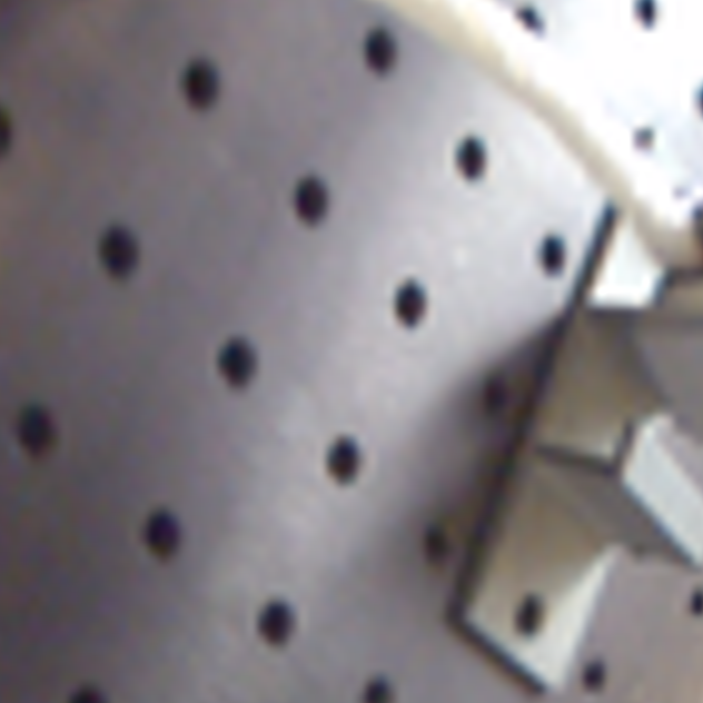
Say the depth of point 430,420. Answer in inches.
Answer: ~7.5 in.
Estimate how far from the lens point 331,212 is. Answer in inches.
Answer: ~7.0 in.
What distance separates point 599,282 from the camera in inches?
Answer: ~8.1 in.
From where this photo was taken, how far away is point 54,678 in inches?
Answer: ~6.2 in.
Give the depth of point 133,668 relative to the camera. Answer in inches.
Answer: ~6.5 in.
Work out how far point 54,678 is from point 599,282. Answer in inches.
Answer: ~4.7 in.
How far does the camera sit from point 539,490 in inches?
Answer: ~7.9 in.
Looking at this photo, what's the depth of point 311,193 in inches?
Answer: ~7.2 in.
